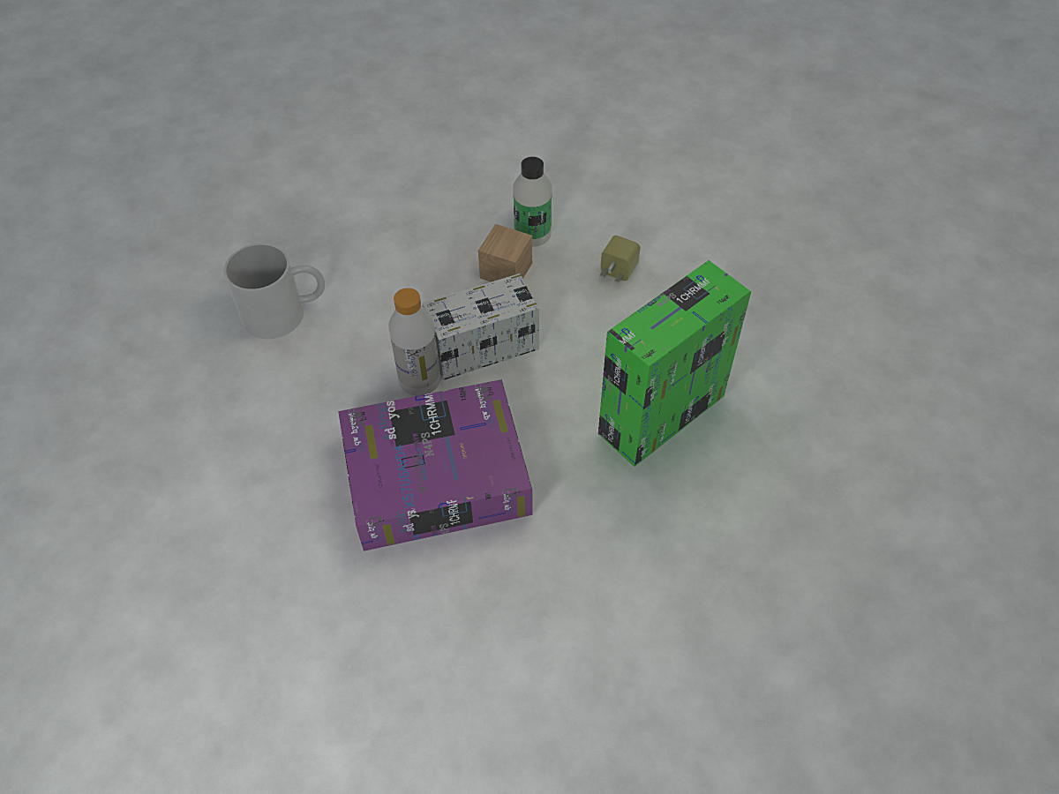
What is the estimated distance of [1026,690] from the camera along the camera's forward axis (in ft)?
3.318

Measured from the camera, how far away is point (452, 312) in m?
1.205

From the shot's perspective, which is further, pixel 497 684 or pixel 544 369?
pixel 544 369

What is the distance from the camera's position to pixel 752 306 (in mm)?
1316

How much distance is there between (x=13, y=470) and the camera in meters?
1.174

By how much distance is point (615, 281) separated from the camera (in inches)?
52.17

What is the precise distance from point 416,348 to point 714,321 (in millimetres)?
347

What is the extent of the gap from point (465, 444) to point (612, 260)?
36.0cm

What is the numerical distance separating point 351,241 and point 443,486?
18.32 inches

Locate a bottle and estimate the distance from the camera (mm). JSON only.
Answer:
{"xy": [414, 344], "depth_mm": 1152}

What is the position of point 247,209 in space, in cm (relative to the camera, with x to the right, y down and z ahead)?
(-40.7, -27.1, 143.0)

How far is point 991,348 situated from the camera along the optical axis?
4.170 feet

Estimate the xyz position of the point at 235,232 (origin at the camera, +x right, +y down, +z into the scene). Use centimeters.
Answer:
(-41.7, -23.3, 140.3)

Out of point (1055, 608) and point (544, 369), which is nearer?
point (1055, 608)

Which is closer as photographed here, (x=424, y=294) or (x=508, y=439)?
(x=508, y=439)

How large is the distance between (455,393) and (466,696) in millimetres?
346

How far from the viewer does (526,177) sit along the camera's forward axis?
4.257 feet

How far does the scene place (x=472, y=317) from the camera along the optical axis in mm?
1201
